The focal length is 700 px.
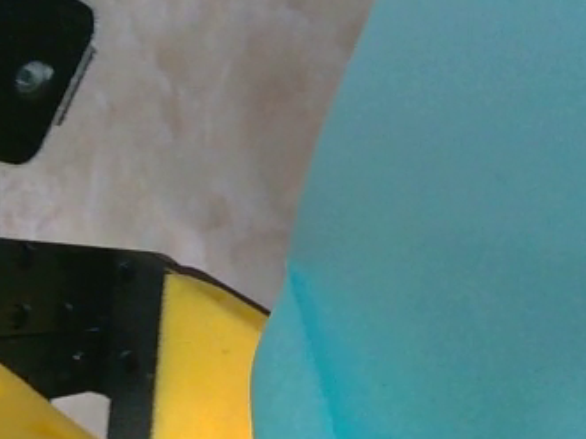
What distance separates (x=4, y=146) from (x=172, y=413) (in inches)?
3.13

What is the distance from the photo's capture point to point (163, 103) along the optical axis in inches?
12.07

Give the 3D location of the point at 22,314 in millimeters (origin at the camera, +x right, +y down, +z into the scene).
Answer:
(-67, 23, 166)

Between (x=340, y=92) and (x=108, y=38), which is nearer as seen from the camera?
(x=340, y=92)

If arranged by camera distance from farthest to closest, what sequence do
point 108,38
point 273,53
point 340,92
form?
point 108,38, point 273,53, point 340,92

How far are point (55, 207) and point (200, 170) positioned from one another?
162mm

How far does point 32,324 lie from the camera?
17.0cm

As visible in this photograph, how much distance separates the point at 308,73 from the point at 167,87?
3.93 inches

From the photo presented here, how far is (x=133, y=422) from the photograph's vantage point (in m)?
0.186

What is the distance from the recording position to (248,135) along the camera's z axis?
25.0 cm

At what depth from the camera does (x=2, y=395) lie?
88mm

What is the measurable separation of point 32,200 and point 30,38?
30.2 cm

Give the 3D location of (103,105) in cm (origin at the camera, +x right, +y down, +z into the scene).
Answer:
(-9.8, -5.8, 36.3)

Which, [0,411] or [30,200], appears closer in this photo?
[0,411]

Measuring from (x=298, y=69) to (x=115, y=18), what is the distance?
172 millimetres

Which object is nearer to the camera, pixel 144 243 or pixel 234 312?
pixel 234 312

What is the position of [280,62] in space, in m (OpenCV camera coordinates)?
(-0.005, -0.052, 0.241)

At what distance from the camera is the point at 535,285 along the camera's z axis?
14.7 centimetres

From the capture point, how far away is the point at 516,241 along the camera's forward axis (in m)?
0.152

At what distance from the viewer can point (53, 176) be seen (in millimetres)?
409

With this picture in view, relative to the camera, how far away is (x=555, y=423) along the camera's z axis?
138mm

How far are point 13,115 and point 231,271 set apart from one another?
106 millimetres

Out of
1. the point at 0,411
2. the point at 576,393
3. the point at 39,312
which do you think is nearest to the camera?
the point at 0,411
